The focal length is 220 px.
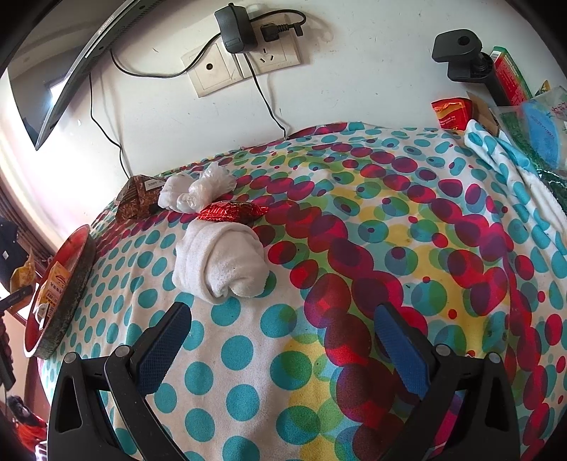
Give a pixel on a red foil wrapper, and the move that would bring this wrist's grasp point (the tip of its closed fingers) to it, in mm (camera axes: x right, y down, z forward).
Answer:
[230, 211], offset (-42, -59, 39)

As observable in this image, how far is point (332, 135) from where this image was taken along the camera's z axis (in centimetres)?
28.6

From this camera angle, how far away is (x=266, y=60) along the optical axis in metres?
0.22

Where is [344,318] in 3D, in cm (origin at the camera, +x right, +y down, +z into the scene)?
(3.4, 4.3, 11.2)

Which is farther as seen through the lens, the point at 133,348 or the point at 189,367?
the point at 189,367

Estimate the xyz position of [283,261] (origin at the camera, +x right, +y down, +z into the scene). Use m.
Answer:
(0.001, 0.016, 0.166)

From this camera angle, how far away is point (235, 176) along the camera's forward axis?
0.26 meters

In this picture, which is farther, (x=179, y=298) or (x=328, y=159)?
(x=328, y=159)

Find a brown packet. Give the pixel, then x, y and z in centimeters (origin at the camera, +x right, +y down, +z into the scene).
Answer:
(138,198), at (-21.1, -6.1, 26.3)

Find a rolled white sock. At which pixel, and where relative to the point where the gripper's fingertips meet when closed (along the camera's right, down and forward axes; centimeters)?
[226,266], offset (-3.5, -2.1, -0.2)

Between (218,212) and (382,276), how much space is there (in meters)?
0.13

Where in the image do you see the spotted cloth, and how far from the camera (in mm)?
(354,284), 129 mm

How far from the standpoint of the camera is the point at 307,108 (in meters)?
0.28

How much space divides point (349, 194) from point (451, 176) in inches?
4.57

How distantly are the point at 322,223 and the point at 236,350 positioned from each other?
113 mm

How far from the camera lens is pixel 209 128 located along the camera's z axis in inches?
12.87

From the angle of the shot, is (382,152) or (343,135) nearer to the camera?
(382,152)

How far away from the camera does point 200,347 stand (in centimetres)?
13.5

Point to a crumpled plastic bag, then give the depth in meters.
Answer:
(202,192), 0.220 meters

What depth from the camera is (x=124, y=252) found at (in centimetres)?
25.7

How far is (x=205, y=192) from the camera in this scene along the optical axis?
0.22 m

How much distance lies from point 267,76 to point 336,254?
27.3cm
